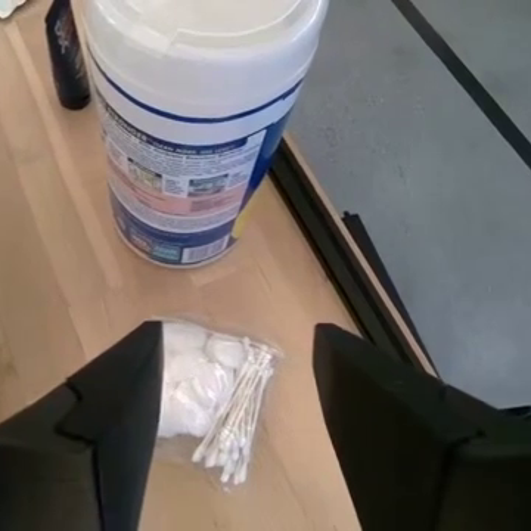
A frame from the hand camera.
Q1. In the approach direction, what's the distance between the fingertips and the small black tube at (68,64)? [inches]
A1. 12.1 inches.

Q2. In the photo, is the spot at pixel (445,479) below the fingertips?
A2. Yes.

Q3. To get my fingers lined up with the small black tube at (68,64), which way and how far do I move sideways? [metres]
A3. 0.112 metres left.

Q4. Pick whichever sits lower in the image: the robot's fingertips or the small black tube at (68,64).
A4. The robot's fingertips.

